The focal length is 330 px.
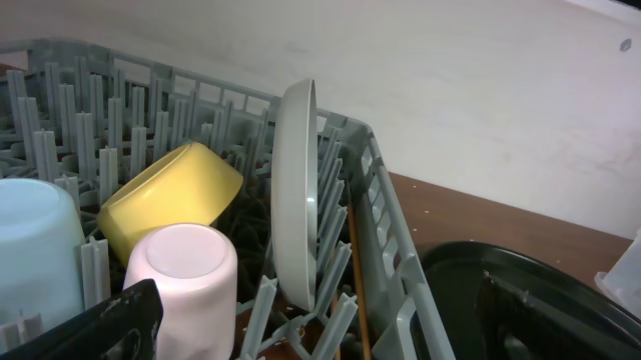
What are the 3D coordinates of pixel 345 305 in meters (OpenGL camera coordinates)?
(0.015, -0.079, -0.204)

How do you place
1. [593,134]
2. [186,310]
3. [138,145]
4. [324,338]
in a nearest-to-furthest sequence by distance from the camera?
[186,310], [324,338], [138,145], [593,134]

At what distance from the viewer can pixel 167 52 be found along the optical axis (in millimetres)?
559

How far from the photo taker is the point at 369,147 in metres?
0.468

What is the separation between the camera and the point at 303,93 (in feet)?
0.774

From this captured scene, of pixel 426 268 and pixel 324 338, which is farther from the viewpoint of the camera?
pixel 426 268

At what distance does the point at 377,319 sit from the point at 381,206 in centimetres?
11.9

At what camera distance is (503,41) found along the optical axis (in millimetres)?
541

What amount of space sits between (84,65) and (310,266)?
48.7 centimetres

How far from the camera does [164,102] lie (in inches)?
20.06

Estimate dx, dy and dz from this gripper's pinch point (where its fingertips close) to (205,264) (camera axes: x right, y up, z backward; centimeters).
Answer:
(-6.4, -1.4, -8.7)

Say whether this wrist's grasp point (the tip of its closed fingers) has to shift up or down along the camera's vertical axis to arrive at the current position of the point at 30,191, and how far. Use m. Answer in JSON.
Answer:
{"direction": "up", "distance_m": 0.027}

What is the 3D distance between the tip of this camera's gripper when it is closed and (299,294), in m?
0.124

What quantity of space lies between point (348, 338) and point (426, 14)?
499 mm

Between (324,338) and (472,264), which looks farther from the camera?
(472,264)

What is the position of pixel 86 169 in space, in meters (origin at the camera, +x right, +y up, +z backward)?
(-0.250, 0.012, -0.342)

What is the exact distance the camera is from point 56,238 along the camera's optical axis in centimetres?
18.0

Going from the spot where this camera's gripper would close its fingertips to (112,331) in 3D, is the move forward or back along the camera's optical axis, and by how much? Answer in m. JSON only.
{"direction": "back", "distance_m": 0.021}

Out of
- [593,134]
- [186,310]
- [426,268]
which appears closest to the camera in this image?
[186,310]

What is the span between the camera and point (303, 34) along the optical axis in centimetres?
54.2

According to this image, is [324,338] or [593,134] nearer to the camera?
[324,338]

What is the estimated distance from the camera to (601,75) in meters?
0.562

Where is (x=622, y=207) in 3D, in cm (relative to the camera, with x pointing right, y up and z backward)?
(64.3, -5.8, -68.8)

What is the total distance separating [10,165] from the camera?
1.110ft

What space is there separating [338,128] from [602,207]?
0.611m

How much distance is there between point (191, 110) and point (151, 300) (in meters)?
0.454

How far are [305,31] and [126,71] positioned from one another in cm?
29.9
